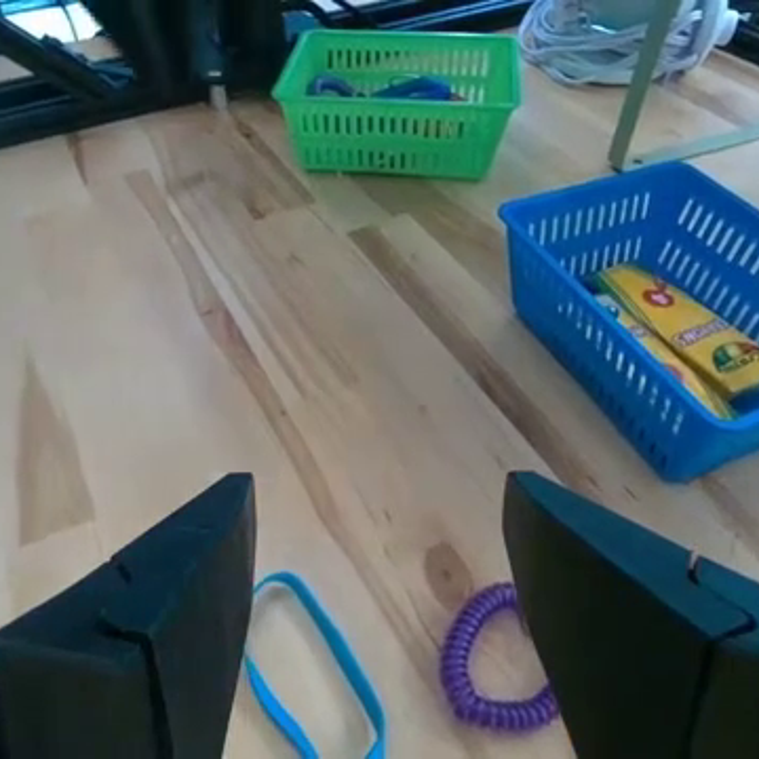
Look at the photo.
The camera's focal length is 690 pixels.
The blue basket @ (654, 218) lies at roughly 36.3 centimeters from the camera.
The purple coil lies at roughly 21.9 centimeters from the camera.
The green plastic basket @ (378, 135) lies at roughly 43.7 centimeters from the camera.
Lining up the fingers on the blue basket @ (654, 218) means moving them 16.2 centimeters right and 0.8 centimeters up.
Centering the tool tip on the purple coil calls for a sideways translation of 4.6 centimeters right.
